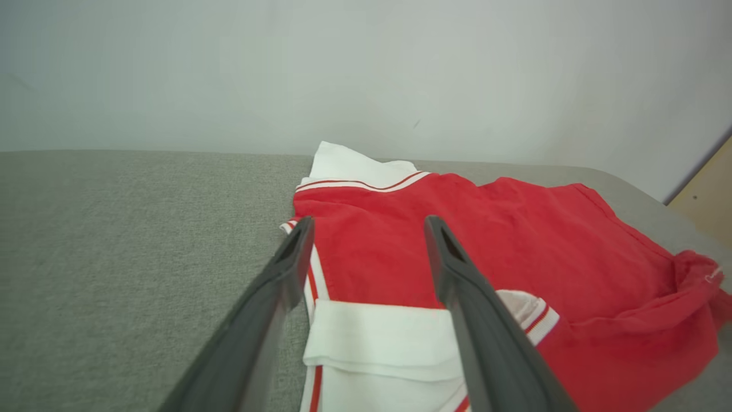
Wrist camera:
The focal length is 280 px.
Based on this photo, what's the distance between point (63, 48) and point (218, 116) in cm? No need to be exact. 19
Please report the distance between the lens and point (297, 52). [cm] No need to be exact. 40
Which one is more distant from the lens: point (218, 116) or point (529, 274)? point (218, 116)
